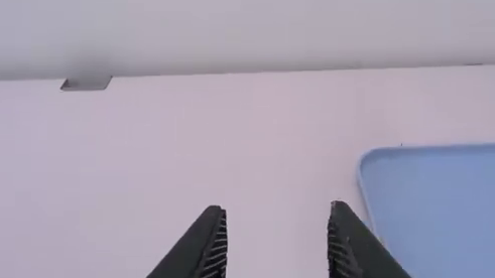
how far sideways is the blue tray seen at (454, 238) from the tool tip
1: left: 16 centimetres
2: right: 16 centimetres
2
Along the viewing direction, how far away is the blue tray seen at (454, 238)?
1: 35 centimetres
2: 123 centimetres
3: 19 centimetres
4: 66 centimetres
1
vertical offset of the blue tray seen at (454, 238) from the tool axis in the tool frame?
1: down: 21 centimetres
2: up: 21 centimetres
1
